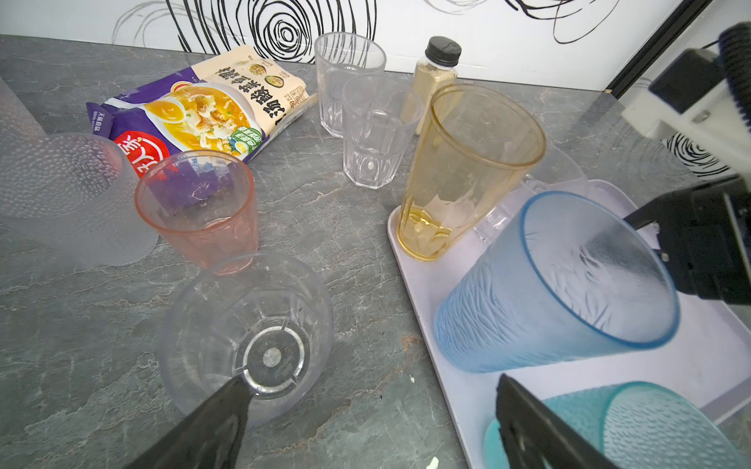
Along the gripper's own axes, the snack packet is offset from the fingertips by 6.8 in to the left, 3.2 in up and 11.3 in forward.
